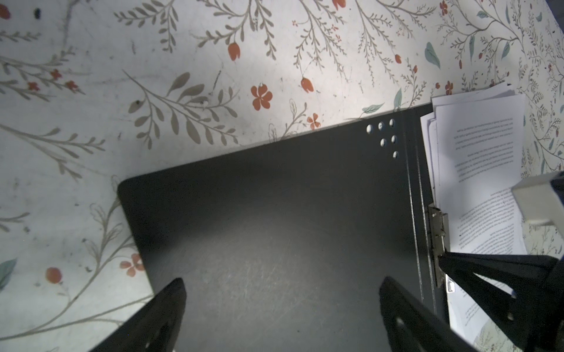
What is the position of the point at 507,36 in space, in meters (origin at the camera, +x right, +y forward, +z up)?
(0.326, 0.285, 0.189)

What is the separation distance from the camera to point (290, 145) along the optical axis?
0.487ft

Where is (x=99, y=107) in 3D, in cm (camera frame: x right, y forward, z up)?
(-9.5, 10.3, 3.3)

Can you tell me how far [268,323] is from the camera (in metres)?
0.150

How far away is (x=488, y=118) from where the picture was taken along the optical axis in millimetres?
274

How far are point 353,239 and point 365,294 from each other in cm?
5.6

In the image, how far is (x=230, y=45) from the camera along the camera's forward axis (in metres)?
0.128

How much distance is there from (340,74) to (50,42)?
0.176m

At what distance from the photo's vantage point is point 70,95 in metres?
0.098

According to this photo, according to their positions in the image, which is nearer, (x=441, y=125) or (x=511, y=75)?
(x=441, y=125)

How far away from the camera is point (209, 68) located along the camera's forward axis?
0.405ft

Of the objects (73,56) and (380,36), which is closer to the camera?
(73,56)

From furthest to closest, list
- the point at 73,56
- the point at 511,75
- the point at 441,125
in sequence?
the point at 511,75 → the point at 441,125 → the point at 73,56

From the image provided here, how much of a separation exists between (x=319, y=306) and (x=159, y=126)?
6.87 inches

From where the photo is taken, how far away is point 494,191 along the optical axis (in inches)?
11.44

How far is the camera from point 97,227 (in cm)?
10.5

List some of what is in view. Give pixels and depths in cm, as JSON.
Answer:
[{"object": "metal clip", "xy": [438, 232], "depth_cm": 23.0}, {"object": "black cover", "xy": [275, 213], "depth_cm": 14.7}, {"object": "sheets", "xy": [482, 152], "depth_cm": 27.1}]

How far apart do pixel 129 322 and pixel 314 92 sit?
16.0 cm
